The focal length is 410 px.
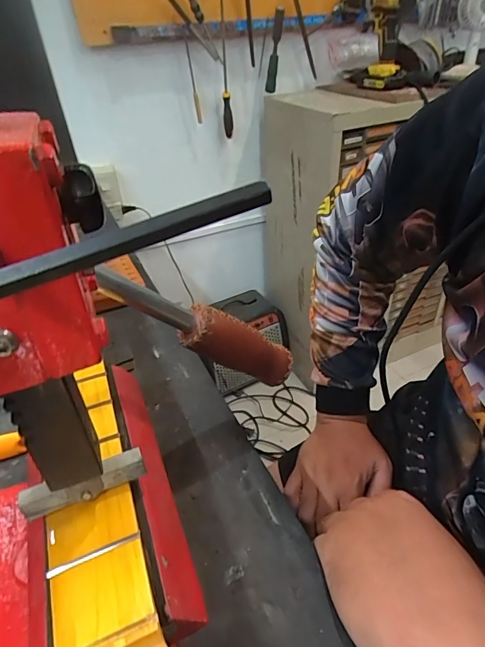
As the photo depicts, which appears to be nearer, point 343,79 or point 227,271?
point 343,79

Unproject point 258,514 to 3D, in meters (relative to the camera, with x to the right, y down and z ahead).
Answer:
(0.012, 0.141, 0.303)

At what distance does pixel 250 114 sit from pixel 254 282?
66.7 centimetres

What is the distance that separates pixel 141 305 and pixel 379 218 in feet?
0.802

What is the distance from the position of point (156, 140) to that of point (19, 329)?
3.565 ft

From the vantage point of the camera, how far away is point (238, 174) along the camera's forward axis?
1.311 meters

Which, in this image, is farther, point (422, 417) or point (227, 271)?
point (227, 271)

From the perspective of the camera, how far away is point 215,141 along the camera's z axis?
1.172m

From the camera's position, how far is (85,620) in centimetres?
17.8

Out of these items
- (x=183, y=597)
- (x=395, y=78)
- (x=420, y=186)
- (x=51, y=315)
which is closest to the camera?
(x=51, y=315)

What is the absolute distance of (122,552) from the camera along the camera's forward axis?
19.9cm

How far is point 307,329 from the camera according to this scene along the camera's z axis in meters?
1.318

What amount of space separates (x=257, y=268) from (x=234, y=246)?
0.185 metres

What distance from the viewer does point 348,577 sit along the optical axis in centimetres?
24.3

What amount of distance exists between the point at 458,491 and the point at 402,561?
154mm

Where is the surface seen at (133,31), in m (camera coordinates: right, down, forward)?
(-0.240, -0.643, 0.894)

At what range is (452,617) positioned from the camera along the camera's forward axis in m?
0.202

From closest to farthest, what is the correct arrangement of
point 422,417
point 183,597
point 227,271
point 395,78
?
1. point 183,597
2. point 422,417
3. point 395,78
4. point 227,271

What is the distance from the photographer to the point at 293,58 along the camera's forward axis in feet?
3.563

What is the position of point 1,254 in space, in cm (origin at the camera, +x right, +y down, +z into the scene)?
(-6.8, -1.9, 11.5)

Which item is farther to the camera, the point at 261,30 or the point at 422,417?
the point at 261,30

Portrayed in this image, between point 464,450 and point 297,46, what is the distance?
111.0 cm

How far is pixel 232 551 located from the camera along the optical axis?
283 millimetres
